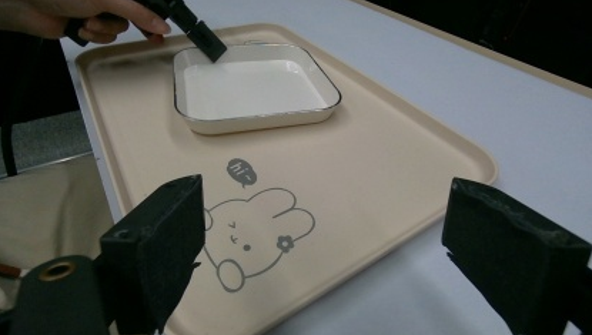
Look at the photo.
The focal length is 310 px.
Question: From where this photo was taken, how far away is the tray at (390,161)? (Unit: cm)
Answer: 25.9 cm

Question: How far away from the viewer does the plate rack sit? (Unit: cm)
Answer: can't see any plate rack

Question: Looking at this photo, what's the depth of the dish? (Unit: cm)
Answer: 33.7 cm

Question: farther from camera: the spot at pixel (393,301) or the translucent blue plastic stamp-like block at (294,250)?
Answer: not in view

